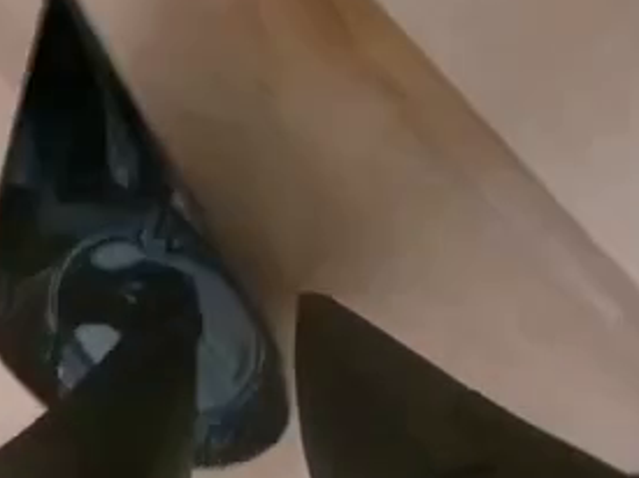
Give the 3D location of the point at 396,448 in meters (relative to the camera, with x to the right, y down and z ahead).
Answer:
(0.007, 0.020, 0.075)

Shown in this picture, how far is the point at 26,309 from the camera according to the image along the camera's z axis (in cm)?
9.9

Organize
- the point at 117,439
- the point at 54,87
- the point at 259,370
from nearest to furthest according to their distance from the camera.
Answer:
the point at 117,439
the point at 54,87
the point at 259,370

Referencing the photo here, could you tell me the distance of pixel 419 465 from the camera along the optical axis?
7.1 centimetres

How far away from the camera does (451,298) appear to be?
0.368 feet

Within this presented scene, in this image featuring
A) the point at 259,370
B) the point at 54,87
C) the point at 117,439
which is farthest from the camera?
the point at 259,370

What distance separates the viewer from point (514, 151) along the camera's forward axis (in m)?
0.10

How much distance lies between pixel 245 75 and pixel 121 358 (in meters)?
0.04

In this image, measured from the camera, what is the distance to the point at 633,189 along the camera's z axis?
0.10m

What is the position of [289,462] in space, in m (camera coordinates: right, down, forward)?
(-0.006, 0.041, 0.143)

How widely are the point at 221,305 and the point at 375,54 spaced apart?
0.123 feet

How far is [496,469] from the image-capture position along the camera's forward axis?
0.07 metres

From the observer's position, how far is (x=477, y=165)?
0.10 metres

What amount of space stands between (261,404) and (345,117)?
4.2 centimetres

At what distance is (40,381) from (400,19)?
7.1 cm

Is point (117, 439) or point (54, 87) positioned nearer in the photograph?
point (117, 439)

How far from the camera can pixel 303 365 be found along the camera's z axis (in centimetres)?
10.5

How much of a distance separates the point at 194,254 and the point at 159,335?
0.01m

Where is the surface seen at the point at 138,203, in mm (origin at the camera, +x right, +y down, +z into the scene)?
(-22, -4, 91)

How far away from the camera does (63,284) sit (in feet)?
0.32

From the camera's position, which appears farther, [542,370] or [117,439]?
[542,370]

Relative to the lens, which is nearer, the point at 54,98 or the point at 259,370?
the point at 54,98

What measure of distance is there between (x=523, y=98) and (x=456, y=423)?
1.56 inches
